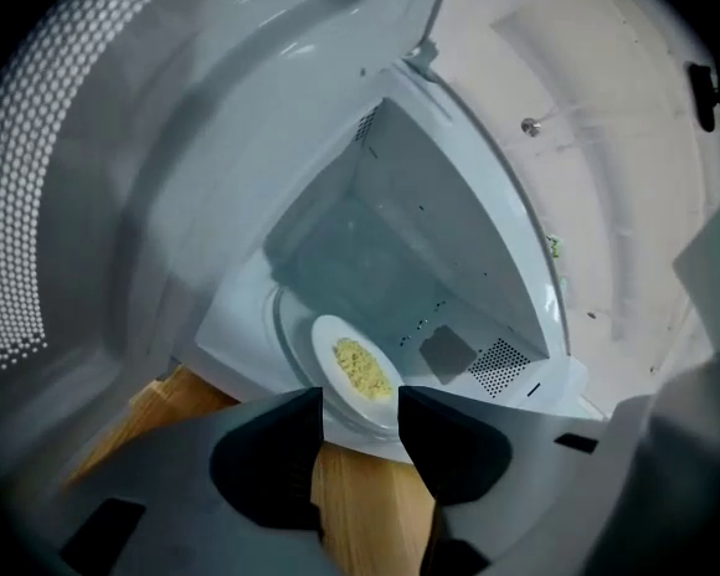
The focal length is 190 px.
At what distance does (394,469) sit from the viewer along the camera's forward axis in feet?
0.547

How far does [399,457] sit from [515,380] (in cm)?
16.2

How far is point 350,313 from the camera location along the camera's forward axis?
1.217 ft

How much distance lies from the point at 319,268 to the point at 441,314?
0.253 m

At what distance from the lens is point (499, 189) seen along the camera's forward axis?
0.289ft

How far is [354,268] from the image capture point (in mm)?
353

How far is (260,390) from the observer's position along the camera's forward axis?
0.110 metres

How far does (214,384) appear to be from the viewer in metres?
0.101

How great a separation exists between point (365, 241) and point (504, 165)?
26.7 centimetres

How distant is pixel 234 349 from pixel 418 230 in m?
0.268

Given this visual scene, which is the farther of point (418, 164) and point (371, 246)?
point (371, 246)

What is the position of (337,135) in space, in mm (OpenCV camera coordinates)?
(-11, -73, 76)

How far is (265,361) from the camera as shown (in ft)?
0.414

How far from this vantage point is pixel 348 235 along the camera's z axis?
332 millimetres

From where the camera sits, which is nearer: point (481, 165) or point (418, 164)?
point (481, 165)

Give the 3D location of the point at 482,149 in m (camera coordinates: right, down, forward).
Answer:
(0.067, -0.078, 0.080)

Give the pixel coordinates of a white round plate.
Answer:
(354, 378)

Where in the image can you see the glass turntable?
[284, 342]

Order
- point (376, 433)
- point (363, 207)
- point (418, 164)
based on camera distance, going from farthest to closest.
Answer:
point (363, 207) > point (376, 433) > point (418, 164)
